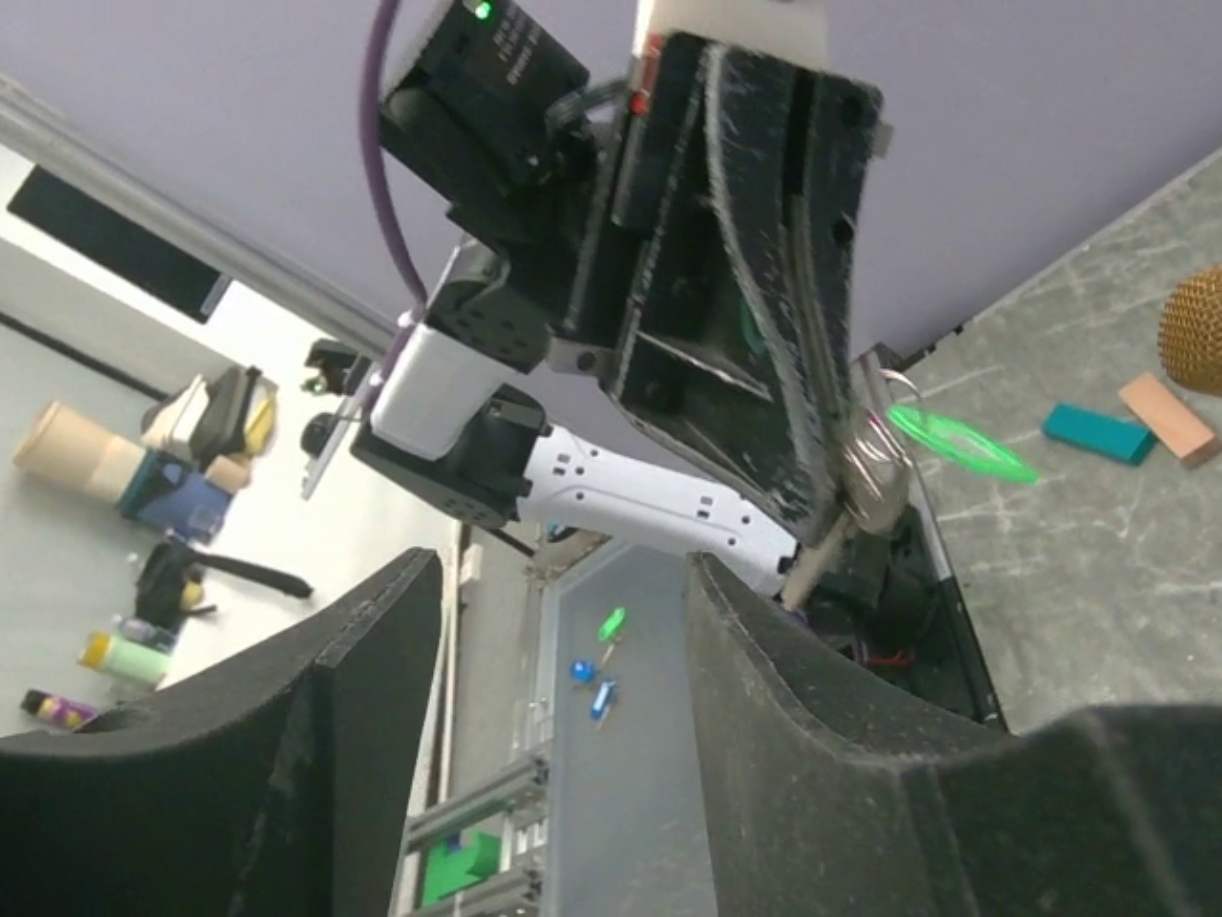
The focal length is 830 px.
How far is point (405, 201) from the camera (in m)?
0.705
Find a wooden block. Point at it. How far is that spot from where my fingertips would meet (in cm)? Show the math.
Where the fingertips would meet: pixel (559, 559), depth ≈ 14.9 cm
Wooden block: pixel (1152, 402), depth ≈ 56.7 cm
Forward = object depth - fingertip depth = 56.7 - 14.9 = 41.8 cm
Right of the fingertips ≈ 39.3 cm
Down from the fingertips ≈ -5.5 cm
Total distance = √(forward² + right² + down²) = √(41.8² + 39.3² + (-5.5)²) = 57.6 cm
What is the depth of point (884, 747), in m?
0.061
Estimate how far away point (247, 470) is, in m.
2.968
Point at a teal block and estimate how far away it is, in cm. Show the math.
Pixel: (1079, 428)
Edge pixels: (1049, 416), (1149, 449)
Apparent span = √((1149 - 1049)² + (449 - 416)²) = 105 px
Actual span ≈ 7.2 cm
Depth = focal length · actual span / apparent span = 830 · 7.2 / 105 = 56.9 cm
